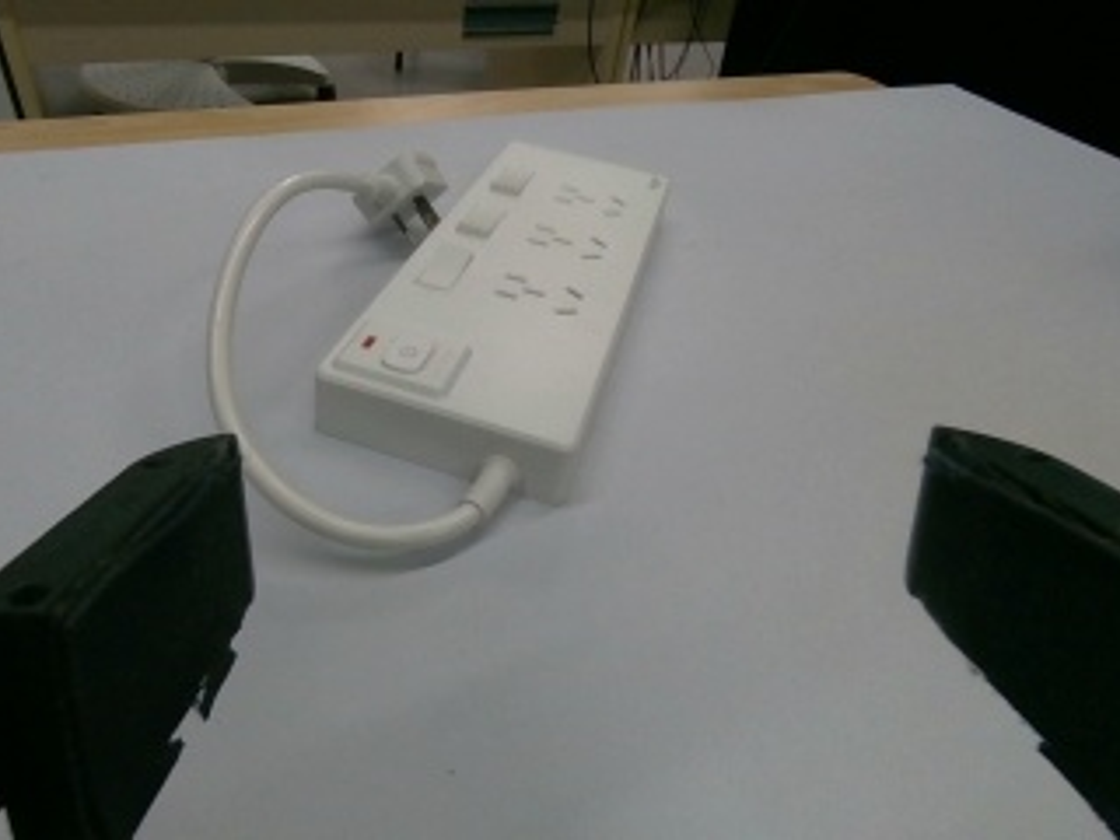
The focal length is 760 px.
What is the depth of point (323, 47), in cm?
142.4
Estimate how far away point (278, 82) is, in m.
1.936
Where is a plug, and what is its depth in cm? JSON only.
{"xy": [400, 190], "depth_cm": 32.4}
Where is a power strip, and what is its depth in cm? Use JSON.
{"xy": [463, 372], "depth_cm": 24.5}
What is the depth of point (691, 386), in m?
0.294
